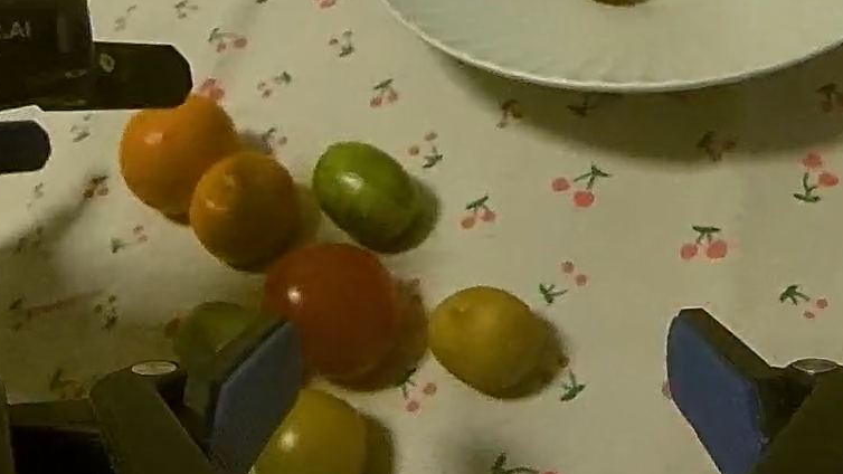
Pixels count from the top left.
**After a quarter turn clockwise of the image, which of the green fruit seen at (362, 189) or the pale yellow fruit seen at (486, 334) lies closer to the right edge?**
the green fruit

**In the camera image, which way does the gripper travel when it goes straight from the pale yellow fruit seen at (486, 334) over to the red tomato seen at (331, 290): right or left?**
left

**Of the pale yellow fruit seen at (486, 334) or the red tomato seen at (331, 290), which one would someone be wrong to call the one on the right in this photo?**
the red tomato

